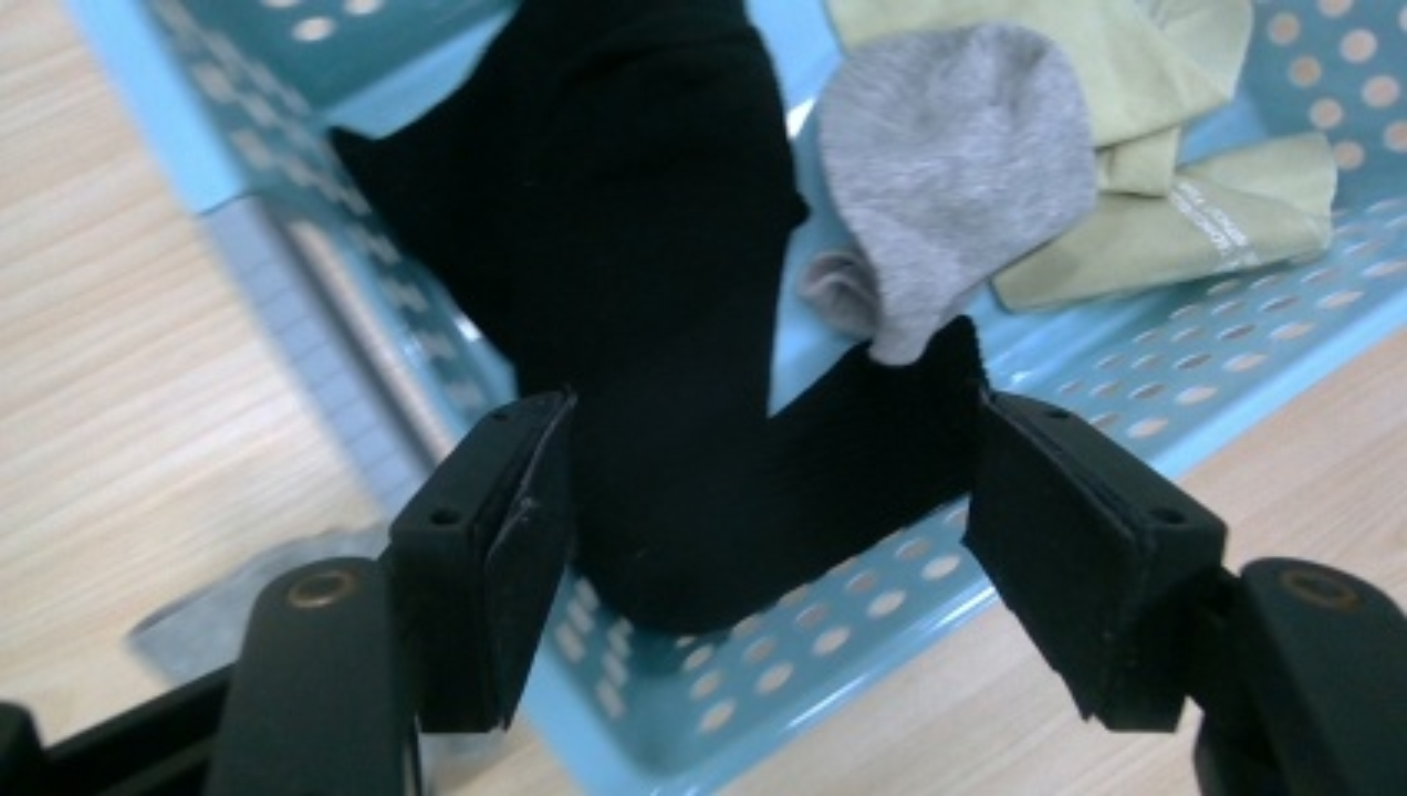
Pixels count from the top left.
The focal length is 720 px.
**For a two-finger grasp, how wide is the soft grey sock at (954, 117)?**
Around 8.9 cm

